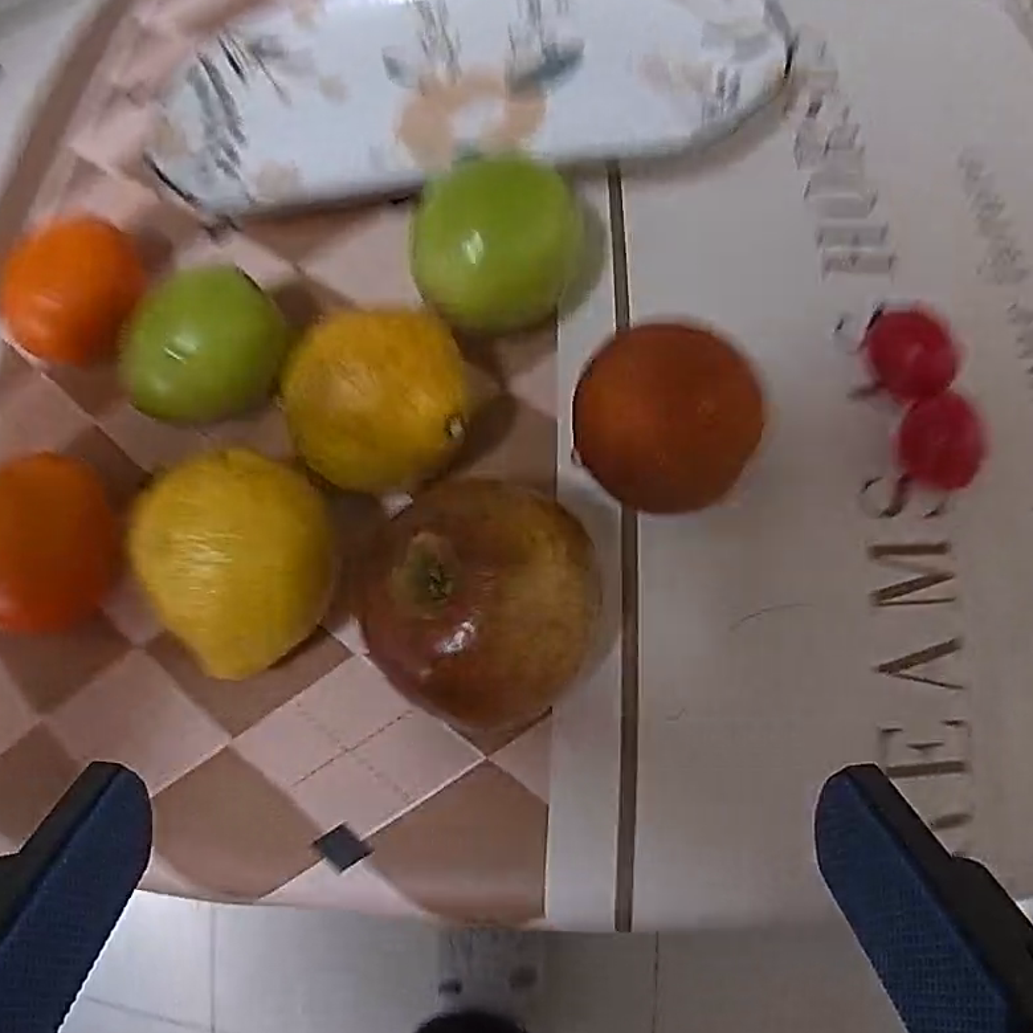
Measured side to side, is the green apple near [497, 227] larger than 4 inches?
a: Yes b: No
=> b: No
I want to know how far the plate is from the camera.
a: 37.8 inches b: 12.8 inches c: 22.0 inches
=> b: 12.8 inches
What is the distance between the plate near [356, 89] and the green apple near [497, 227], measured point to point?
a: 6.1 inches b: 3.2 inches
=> a: 6.1 inches
